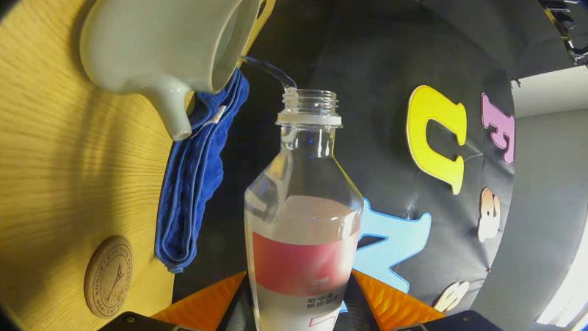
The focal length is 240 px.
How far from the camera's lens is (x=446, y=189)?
0.64m

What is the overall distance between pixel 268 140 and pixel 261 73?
208 mm

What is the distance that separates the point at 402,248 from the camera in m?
0.56

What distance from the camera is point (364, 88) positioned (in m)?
0.58

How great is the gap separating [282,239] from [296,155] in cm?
4.0

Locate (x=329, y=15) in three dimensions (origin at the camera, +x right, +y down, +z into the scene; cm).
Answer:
(9.2, -45.5, 50.6)

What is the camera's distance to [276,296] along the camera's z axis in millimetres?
96

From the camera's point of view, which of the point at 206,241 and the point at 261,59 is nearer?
the point at 206,241

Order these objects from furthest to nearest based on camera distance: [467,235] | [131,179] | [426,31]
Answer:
[467,235] > [426,31] > [131,179]

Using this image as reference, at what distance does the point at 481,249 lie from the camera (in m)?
0.69

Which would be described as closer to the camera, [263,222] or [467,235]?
[263,222]

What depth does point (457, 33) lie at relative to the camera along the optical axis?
1.733ft

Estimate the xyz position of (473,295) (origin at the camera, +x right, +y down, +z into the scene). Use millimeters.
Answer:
(833, 675, 682)

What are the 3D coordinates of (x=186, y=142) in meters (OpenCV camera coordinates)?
(-0.135, -0.033, 0.273)

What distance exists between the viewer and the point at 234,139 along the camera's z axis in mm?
493

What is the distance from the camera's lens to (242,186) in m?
0.48

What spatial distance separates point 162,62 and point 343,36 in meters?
0.61

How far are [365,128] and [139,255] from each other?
558 millimetres

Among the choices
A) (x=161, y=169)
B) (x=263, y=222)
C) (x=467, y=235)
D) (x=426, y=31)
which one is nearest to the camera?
(x=263, y=222)

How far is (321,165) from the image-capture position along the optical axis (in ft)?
0.33

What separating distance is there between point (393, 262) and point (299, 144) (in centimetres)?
60.9

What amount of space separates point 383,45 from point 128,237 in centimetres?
71.5

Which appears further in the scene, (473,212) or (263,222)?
(473,212)
